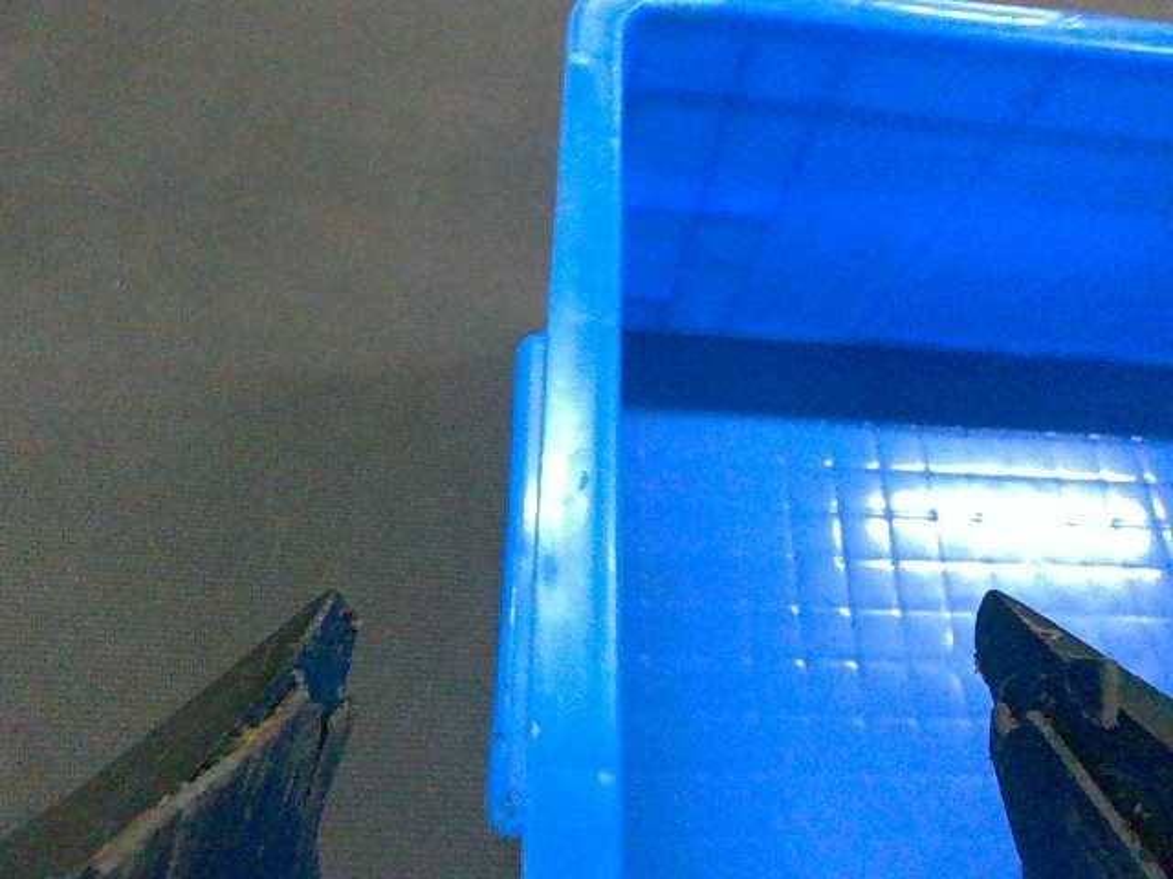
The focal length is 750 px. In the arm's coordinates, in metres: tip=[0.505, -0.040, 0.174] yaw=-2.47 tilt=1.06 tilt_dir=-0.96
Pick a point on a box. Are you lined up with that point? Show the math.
Box: pixel (845, 383)
Where the gripper would land if it went straight down: (589, 780)
Error right in the picture ≈ 0.122 m
Error up in the picture ≈ 0.169 m
Picture right, in the arm's axes = (cos(yaw), sin(yaw)) = (cos(-2.47), sin(-2.47)) = (-0.783, -0.622)
Picture up, in the arm's axes = (-sin(yaw), cos(yaw)) = (0.622, -0.783)
Move = error right × picture right + error up × picture up = 0.122 × (-0.783, -0.622) + 0.169 × (0.622, -0.783) = (0.010, -0.208) m
New position = tip + move = (0.505, -0.040) + (0.010, -0.208) = (0.515, -0.248) m
Distance to move = √(0.010² + (-0.208)²) = 0.208 m
Lined up (within 0.02 m)? 0.208 ≥ 0.02, so no
